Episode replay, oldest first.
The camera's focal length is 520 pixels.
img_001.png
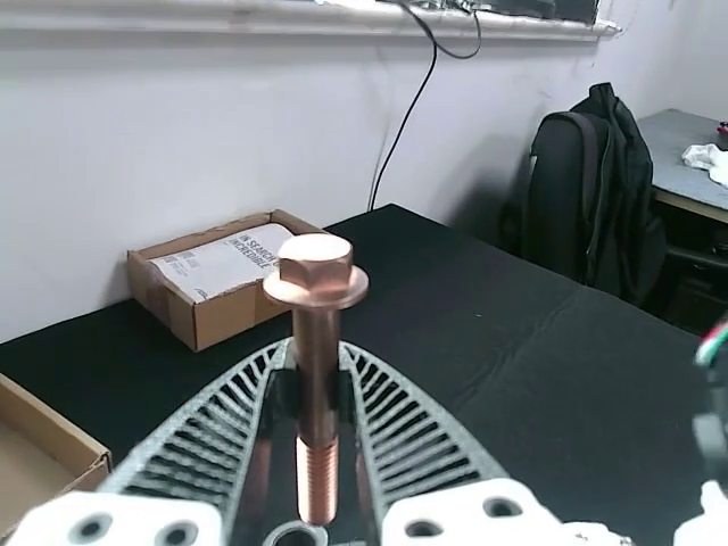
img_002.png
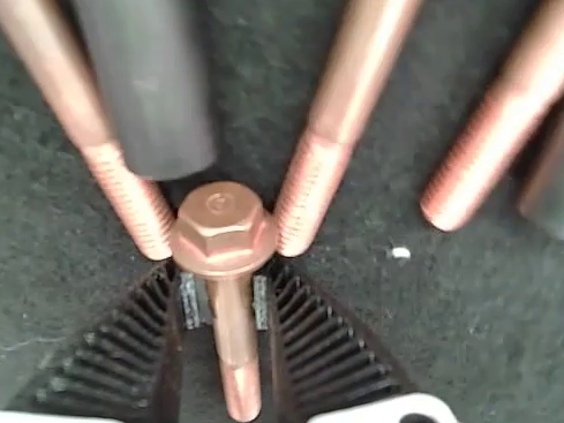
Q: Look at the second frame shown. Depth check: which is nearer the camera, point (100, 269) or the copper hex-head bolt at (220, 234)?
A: the copper hex-head bolt at (220, 234)
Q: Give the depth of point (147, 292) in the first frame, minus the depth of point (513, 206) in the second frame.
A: 340 millimetres
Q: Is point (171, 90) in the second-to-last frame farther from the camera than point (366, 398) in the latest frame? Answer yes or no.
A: yes
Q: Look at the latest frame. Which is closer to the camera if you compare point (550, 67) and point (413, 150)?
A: point (550, 67)
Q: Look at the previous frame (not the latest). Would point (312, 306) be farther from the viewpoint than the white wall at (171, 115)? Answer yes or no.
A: no
